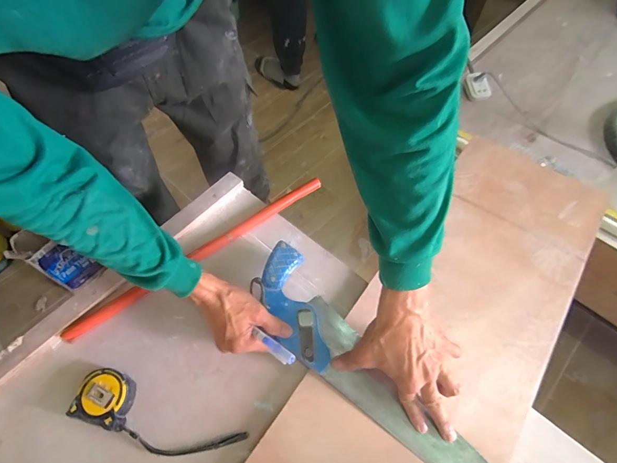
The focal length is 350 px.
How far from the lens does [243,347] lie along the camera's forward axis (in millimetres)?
421

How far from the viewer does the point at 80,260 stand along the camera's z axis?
98.8 cm

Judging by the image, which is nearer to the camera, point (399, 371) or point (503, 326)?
point (399, 371)

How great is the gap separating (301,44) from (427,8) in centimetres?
137.7

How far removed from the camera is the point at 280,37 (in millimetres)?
1429

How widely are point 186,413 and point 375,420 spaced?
0.244 meters

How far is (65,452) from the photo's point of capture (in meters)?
0.406

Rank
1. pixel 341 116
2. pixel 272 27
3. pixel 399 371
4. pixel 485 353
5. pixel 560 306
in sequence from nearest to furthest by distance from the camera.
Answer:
pixel 341 116
pixel 399 371
pixel 485 353
pixel 560 306
pixel 272 27

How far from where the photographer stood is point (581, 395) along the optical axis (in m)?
1.025

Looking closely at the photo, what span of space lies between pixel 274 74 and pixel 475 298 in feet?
4.736

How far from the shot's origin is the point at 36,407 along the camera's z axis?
42.5 cm

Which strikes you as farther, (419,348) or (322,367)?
(322,367)

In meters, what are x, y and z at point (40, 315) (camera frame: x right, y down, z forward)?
(-0.854, 0.265, 1.017)

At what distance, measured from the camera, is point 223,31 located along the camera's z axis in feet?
1.827

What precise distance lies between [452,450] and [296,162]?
1.143 meters

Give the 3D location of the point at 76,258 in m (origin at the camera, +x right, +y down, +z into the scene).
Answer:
(-0.699, 0.080, 0.973)

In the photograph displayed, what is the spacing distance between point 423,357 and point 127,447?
1.229 feet

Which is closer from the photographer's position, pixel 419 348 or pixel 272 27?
pixel 419 348

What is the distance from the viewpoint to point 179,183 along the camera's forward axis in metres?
1.413

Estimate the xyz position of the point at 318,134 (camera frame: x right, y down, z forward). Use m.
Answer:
(0.034, -0.404, 1.438)

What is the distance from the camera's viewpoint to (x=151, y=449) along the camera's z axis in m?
0.408

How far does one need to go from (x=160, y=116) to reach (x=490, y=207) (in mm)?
1287

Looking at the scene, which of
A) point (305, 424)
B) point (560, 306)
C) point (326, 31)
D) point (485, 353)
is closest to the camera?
point (326, 31)
